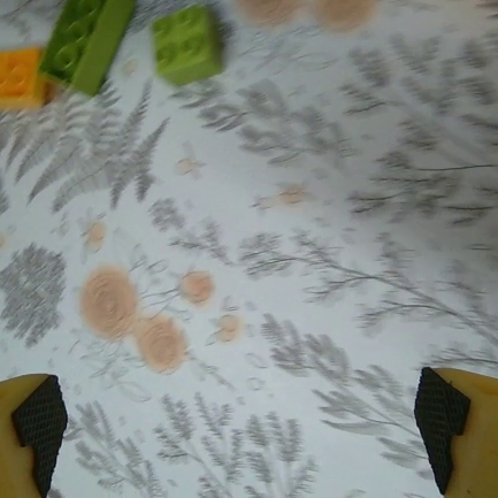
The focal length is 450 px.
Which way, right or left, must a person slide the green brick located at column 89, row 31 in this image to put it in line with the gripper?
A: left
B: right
B: right
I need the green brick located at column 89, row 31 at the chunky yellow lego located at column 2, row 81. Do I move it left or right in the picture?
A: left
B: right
A: left
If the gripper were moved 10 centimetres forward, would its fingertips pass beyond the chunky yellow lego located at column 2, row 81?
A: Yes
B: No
B: No
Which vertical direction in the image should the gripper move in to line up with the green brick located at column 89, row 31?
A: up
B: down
A: up
